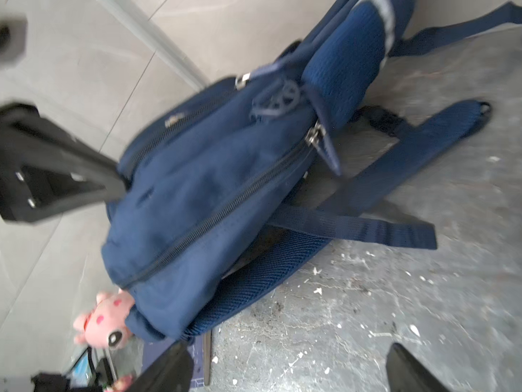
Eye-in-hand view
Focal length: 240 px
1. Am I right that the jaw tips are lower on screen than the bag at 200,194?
Yes.
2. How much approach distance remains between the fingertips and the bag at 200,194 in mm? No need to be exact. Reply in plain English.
Roughly 114 millimeters.
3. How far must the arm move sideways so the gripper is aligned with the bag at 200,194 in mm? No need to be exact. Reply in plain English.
It comes to 67 millimeters to the left.
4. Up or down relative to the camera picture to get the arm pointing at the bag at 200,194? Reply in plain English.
Nudge it up.
